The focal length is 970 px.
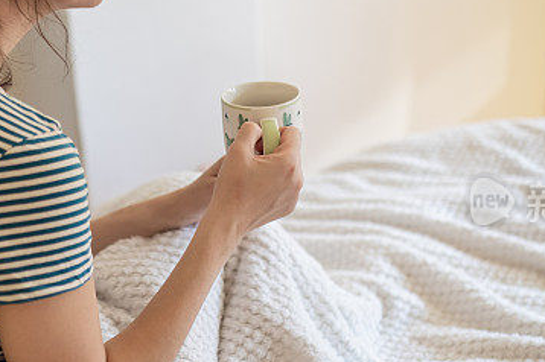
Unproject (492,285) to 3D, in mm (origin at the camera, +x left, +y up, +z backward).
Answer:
(-340, -162, -1532)

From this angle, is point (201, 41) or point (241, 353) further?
point (201, 41)

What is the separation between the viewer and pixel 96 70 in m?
2.14

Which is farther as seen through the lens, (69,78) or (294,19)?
(294,19)

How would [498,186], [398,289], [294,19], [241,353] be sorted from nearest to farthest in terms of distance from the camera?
[241,353]
[398,289]
[498,186]
[294,19]

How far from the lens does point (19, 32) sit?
3.58ft

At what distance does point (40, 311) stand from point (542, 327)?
786 mm

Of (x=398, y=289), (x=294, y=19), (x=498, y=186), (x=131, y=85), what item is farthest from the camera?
(x=294, y=19)

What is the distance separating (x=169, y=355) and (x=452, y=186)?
2.95ft

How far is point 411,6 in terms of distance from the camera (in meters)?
3.05

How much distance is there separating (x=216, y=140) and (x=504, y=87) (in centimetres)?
136

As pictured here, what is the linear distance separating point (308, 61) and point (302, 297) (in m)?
1.63

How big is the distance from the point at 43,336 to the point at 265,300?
41 cm

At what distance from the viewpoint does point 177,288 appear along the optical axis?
3.46 ft

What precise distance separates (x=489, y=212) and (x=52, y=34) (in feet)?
3.22

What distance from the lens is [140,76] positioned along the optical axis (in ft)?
7.36

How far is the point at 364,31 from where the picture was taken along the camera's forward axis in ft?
9.73

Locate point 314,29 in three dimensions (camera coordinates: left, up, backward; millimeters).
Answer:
(-120, 441, -2848)

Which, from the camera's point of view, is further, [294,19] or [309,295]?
[294,19]

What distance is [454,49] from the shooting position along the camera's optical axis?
3231mm

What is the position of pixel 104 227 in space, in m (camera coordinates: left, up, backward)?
(0.24, -0.07, -1.37)

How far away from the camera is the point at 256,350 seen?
126cm

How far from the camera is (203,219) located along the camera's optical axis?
3.64ft
